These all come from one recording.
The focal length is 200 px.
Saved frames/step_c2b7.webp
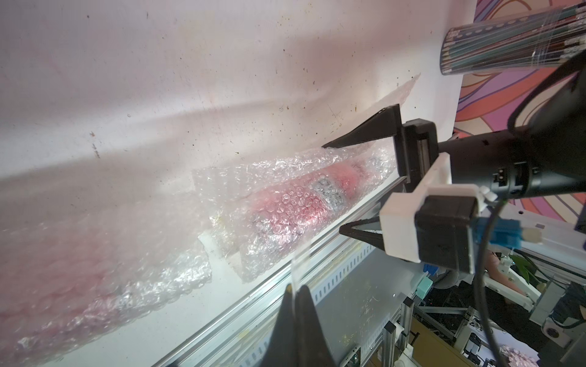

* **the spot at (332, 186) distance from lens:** 0.243 meters
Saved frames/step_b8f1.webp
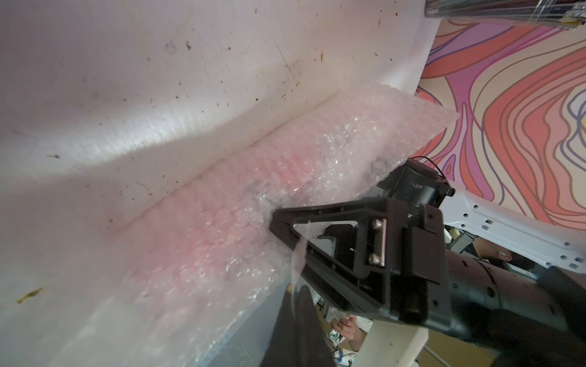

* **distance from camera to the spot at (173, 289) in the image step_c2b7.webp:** 0.146 meters
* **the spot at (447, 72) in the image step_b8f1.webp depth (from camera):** 0.506 meters
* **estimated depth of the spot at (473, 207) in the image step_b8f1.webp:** 0.325 meters
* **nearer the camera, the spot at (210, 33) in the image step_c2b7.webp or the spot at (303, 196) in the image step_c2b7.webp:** The spot at (210, 33) in the image step_c2b7.webp
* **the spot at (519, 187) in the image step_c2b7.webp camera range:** 0.170 meters
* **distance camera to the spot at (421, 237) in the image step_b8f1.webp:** 0.121 meters
